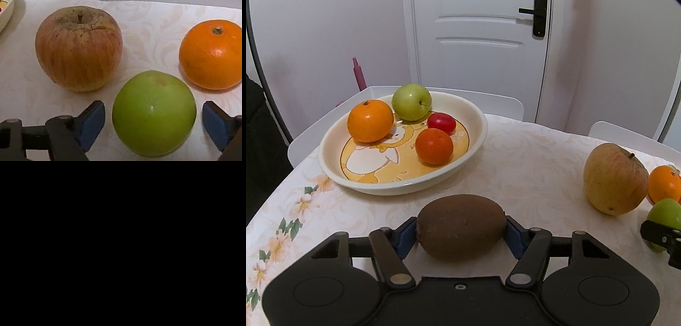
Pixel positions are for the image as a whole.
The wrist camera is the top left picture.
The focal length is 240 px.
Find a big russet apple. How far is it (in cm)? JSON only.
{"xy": [78, 47], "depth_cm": 15.9}
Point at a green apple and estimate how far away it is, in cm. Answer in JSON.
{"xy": [154, 113], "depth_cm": 11.4}
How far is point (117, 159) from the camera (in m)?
0.15
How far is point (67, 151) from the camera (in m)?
0.07
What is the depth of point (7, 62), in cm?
23.7
